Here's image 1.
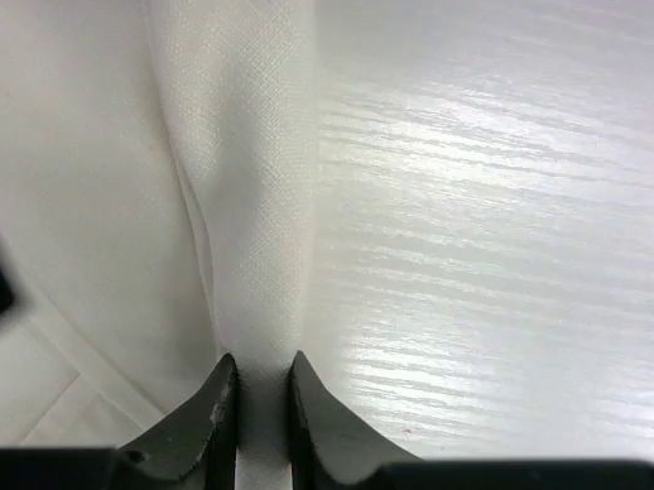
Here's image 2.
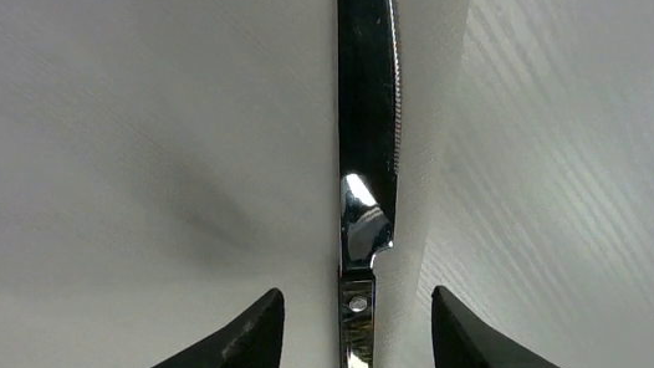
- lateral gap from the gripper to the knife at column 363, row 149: right 0.003 m
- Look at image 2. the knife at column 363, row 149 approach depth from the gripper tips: 0.022 m
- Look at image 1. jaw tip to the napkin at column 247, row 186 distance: 0.052 m
